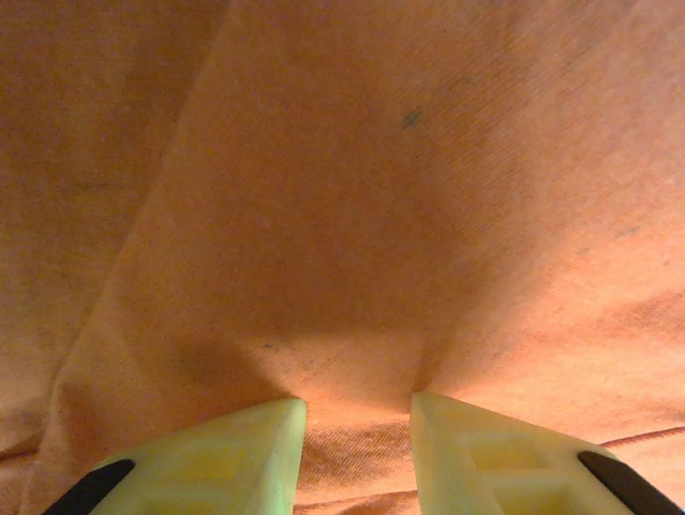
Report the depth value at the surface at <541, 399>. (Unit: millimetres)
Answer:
97 mm.
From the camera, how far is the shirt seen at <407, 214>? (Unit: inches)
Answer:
2.7 in.
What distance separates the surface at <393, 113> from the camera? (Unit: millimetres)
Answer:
58 mm.
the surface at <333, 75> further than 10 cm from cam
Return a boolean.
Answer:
False
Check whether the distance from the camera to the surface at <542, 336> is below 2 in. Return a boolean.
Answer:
False
